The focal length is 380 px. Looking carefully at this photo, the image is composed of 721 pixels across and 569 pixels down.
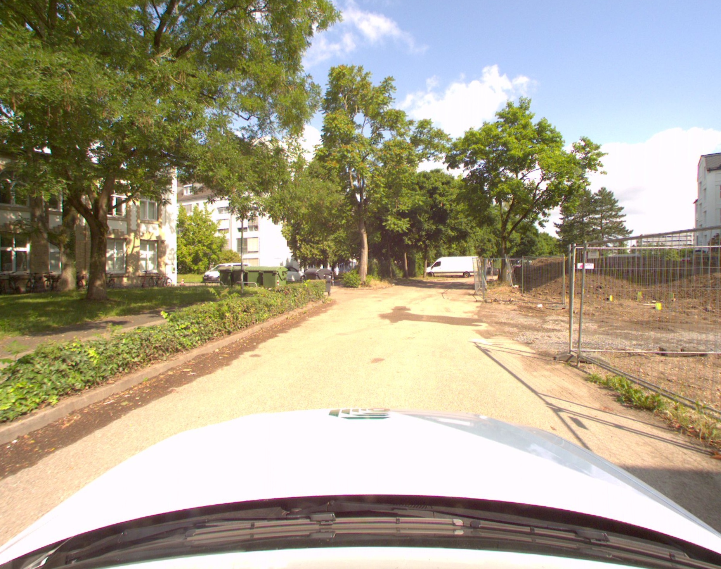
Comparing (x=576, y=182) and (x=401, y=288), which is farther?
(x=401, y=288)

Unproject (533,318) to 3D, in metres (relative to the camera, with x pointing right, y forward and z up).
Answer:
(5.90, 13.01, -1.11)

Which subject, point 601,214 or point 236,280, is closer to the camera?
point 236,280

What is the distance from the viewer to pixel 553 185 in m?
22.1

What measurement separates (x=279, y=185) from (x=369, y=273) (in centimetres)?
1818

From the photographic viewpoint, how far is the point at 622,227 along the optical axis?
68965 millimetres

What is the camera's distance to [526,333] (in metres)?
9.76

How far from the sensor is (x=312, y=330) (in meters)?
9.62

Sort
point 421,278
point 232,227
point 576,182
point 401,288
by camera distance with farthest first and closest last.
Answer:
1. point 232,227
2. point 421,278
3. point 401,288
4. point 576,182

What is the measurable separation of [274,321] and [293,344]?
7.93 feet

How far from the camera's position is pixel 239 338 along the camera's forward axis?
774 centimetres

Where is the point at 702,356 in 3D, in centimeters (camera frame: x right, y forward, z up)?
(595, 673, -123)

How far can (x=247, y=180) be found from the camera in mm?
7746

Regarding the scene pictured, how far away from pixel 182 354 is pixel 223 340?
130cm

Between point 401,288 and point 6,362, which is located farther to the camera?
point 401,288

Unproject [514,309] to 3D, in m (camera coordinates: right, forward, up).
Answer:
(5.88, 14.60, -0.95)

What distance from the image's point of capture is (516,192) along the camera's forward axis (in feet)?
72.4

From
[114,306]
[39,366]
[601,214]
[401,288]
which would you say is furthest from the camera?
[601,214]

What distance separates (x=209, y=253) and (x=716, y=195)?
78.9 meters

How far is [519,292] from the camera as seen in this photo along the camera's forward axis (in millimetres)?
22181

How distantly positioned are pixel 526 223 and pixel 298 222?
19.8m

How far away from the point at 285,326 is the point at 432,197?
27491 millimetres

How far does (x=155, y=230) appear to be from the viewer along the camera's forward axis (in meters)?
26.4
